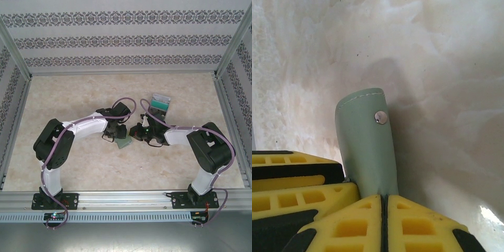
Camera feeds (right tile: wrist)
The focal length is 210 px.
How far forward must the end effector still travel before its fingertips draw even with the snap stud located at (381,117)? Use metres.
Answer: 0.027 m.
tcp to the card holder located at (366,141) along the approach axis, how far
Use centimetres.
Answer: 2.2 cm.
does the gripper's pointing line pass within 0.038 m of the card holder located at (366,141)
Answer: Yep.
